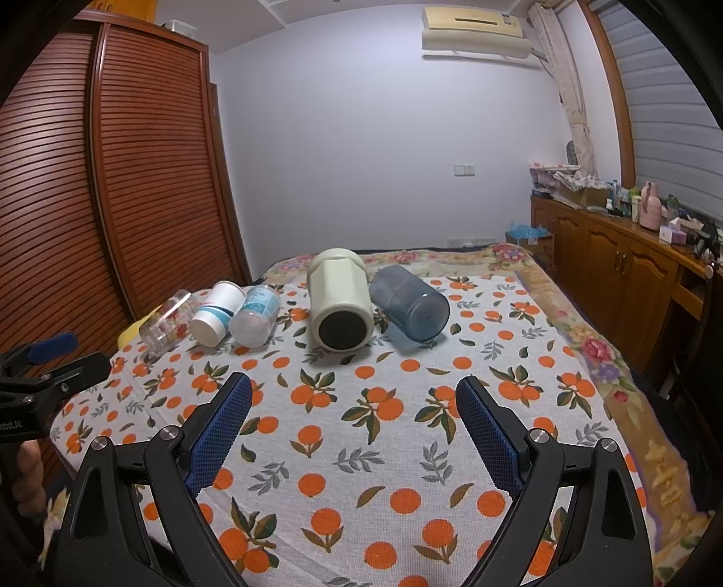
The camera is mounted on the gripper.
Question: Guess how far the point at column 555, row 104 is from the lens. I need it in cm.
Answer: About 142.3 centimeters from the camera.

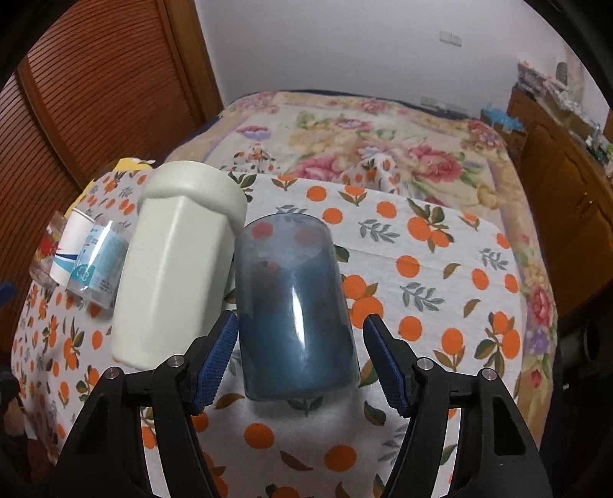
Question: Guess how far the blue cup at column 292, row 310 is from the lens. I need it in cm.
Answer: About 10.7 centimeters from the camera.

